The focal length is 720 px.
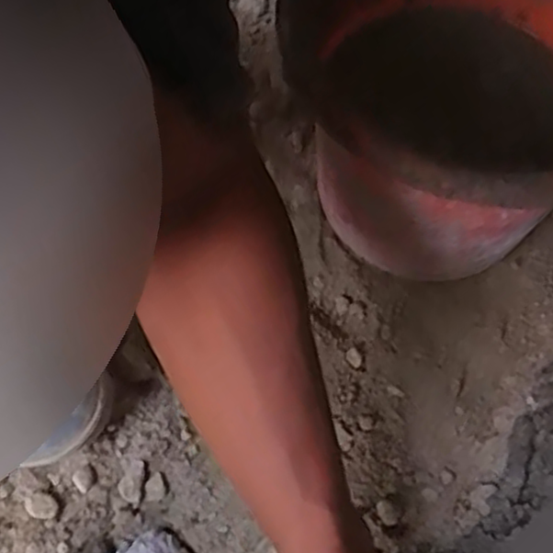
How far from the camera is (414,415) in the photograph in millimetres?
539

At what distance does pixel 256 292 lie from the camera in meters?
0.343

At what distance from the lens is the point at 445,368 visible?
56.4 centimetres

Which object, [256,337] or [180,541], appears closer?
[256,337]

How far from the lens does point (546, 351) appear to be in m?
0.561

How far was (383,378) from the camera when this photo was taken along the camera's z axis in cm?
55.6

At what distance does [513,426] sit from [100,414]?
295 millimetres

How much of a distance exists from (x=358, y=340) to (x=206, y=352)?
0.238m

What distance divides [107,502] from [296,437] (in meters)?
0.188

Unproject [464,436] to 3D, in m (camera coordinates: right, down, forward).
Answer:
(0.139, 0.119, 0.528)

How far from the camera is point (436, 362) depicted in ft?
1.862

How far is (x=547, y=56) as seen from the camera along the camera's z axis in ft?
1.855

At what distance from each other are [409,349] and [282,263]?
256mm

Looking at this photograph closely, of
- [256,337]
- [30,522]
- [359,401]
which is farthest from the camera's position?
[359,401]

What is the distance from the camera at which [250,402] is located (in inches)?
14.09

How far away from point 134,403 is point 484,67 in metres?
0.371

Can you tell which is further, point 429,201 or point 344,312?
point 344,312

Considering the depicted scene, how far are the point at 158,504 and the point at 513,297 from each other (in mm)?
320

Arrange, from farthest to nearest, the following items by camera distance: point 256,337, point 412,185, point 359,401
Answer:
point 359,401, point 412,185, point 256,337

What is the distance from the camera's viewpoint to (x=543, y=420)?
52.3cm

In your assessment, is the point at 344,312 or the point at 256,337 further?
the point at 344,312

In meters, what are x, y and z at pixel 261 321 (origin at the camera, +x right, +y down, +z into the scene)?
(-0.007, 0.022, 0.346)

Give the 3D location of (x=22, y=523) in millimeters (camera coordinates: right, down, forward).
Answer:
(-161, 157, 475)
